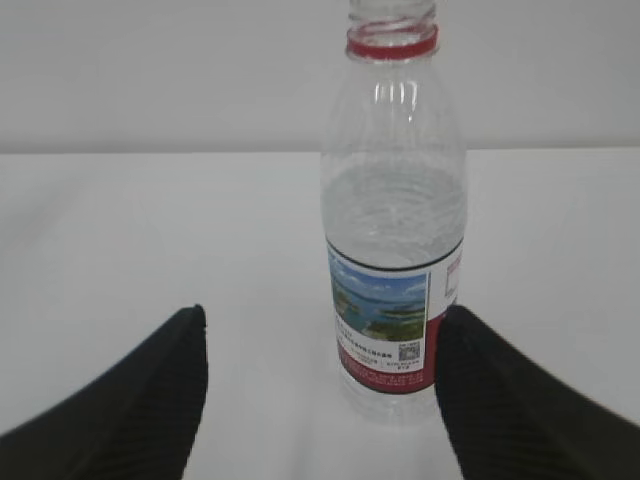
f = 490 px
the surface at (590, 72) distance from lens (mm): 468
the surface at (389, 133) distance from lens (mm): 183
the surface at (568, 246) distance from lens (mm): 381
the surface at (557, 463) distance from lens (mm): 68
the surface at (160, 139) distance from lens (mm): 571
